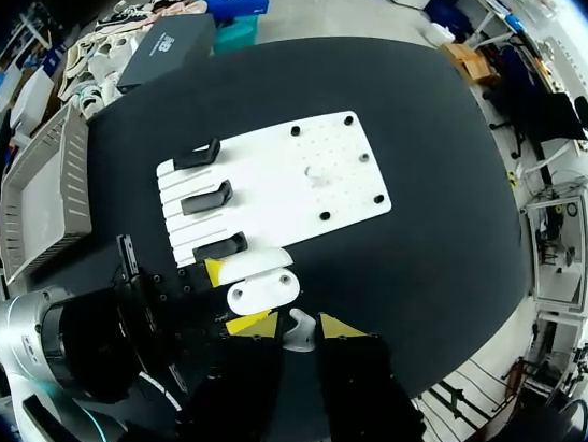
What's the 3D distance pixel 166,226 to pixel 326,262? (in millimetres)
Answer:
221 mm
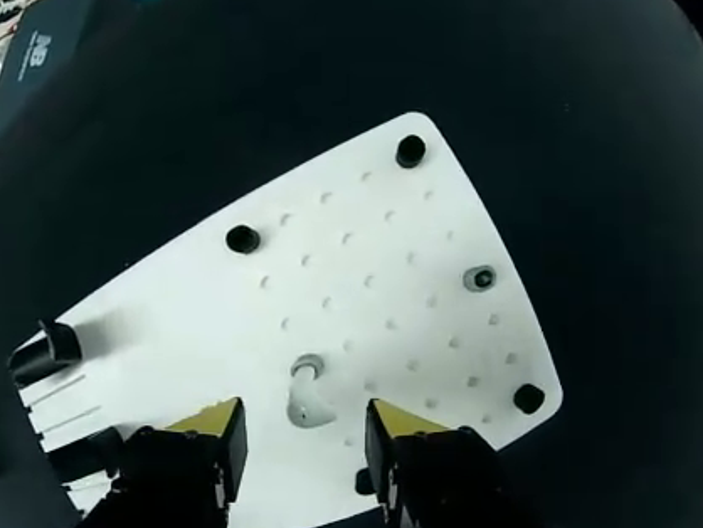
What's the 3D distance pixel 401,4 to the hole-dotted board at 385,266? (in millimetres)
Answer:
154 mm
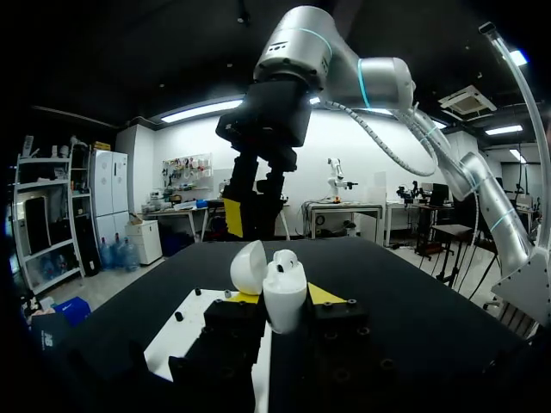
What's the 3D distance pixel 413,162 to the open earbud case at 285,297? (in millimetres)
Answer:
4034 mm
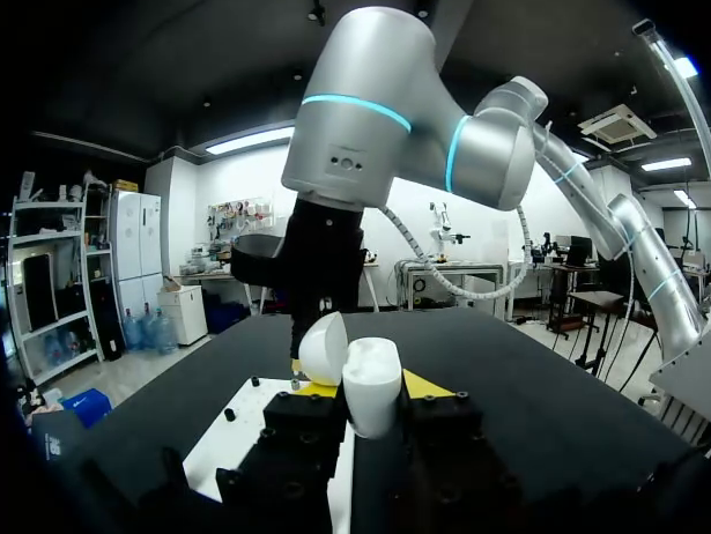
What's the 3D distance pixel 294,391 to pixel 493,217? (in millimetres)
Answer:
3300 mm
